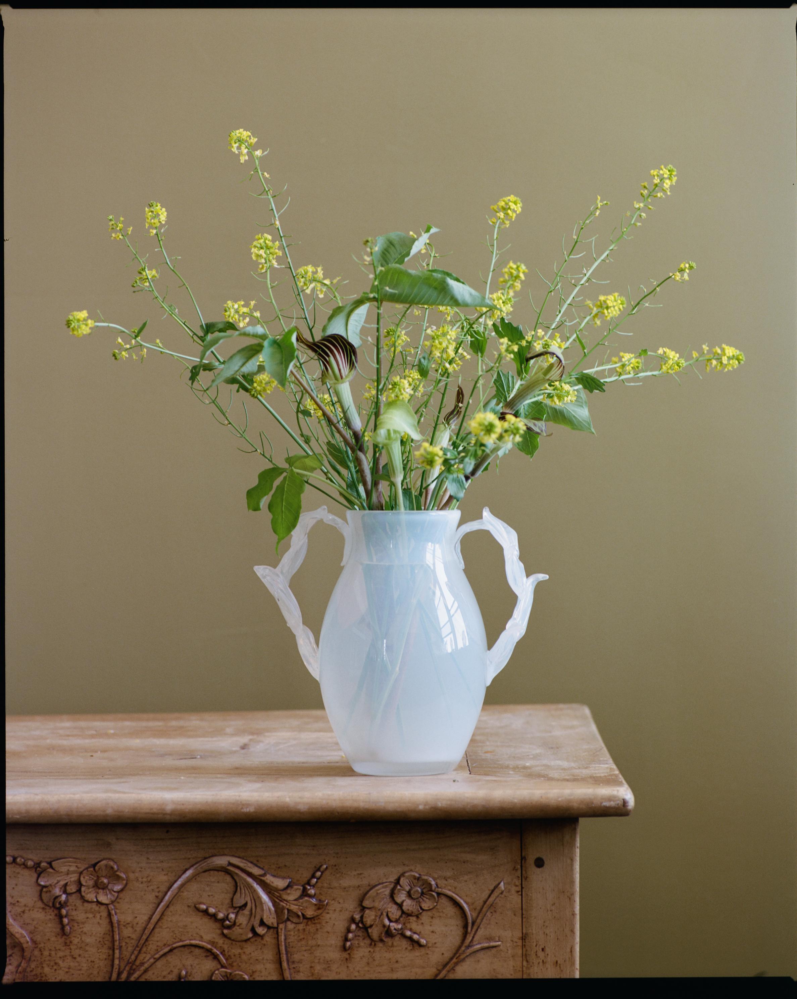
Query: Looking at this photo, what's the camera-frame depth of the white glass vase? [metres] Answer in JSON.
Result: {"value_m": 1.27}
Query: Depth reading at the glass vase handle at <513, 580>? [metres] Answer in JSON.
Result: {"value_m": 1.35}
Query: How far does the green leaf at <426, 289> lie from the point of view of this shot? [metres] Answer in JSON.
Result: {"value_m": 1.18}
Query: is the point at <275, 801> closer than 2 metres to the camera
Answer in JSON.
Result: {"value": true}
